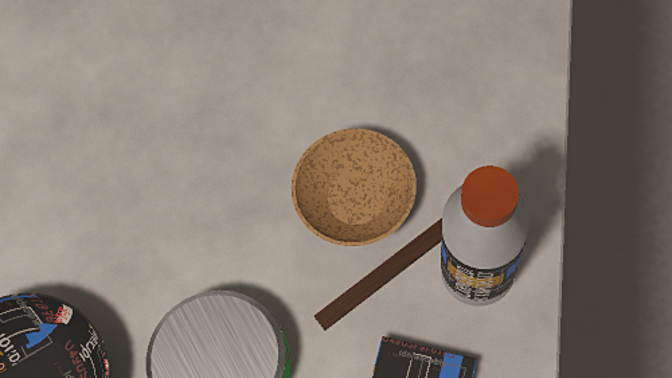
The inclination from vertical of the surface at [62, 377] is 90°.
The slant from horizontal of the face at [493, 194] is 0°.
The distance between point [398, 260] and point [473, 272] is 4 inches.
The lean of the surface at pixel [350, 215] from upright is 89°.
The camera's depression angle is 70°.
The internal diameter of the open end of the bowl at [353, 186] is 3 inches.
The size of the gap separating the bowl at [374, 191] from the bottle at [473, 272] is 1 inch.
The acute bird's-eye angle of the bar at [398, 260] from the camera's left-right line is 37°.
